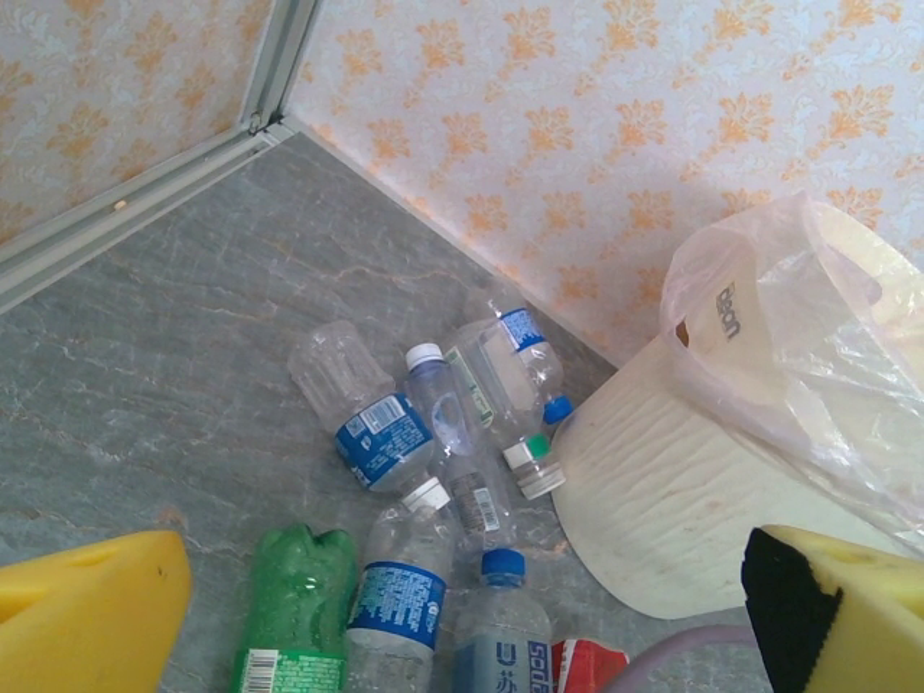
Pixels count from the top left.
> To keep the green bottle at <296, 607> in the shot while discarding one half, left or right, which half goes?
right
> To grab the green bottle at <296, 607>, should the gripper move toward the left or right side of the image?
left
